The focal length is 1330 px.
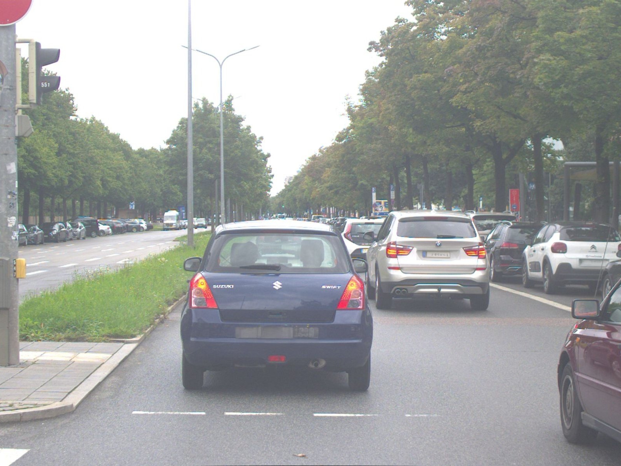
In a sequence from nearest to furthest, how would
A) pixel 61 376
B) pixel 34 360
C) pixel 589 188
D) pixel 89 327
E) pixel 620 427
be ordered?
pixel 620 427, pixel 61 376, pixel 34 360, pixel 89 327, pixel 589 188

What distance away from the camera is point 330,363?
10800 mm

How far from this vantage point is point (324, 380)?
1096cm

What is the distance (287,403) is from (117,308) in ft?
19.2

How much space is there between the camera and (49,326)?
1563cm

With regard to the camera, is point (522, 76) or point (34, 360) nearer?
point (34, 360)

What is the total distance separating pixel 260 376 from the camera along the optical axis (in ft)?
36.4

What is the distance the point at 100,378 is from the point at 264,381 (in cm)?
215

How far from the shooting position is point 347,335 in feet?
35.6

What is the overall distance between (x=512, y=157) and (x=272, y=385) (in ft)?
128

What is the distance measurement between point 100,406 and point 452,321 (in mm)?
9967

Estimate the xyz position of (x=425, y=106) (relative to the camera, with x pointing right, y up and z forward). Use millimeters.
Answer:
(4310, 4727, 50063)

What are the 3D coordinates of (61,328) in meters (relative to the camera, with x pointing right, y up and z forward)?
(-2.92, -1.11, 15.60)

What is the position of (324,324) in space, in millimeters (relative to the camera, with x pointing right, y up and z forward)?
(116, -744, 10880)

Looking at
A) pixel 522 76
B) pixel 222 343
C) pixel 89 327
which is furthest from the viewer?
pixel 522 76

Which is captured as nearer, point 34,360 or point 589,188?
point 34,360

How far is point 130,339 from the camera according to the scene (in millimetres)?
15337

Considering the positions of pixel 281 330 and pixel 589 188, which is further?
pixel 589 188

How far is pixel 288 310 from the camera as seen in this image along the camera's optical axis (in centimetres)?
1084

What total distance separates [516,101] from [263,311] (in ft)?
103

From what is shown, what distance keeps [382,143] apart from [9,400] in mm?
63559

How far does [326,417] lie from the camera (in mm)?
10519

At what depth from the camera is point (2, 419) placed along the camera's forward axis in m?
9.50
